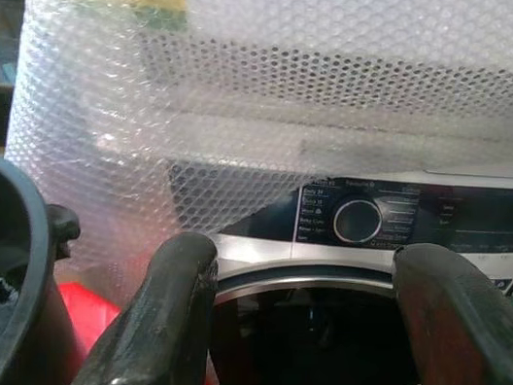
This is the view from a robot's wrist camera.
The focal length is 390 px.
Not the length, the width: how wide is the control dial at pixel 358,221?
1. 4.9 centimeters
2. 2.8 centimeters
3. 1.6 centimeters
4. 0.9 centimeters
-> 1
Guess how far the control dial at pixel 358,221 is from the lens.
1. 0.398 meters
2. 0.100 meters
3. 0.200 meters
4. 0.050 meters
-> 1
